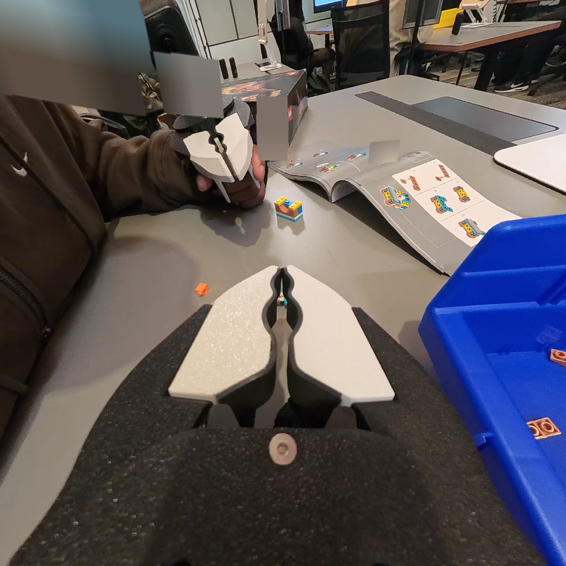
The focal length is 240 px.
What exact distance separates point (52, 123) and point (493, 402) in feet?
1.493

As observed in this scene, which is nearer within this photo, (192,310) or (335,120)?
(192,310)

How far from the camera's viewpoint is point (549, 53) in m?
2.501

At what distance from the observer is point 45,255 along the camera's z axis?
0.761ft

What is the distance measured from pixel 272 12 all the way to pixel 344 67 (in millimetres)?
4459

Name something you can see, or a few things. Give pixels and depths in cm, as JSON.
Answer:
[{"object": "grey tabletop", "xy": [352, 245], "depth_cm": 25.6}]

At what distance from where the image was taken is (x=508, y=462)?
9.0 centimetres

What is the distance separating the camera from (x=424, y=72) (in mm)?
3322

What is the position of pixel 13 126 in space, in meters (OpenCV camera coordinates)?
(-0.254, -0.148, 0.224)

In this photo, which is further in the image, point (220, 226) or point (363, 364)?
point (220, 226)

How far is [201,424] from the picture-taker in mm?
59

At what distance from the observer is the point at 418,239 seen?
23.1cm

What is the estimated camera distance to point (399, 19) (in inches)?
63.47

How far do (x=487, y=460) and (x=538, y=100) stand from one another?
13.253ft

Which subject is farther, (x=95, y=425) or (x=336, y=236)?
(x=336, y=236)

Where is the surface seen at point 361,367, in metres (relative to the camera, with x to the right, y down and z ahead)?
(0.024, 0.026, 0.072)

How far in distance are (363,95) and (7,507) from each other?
87.7cm

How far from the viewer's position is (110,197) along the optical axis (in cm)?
35.6
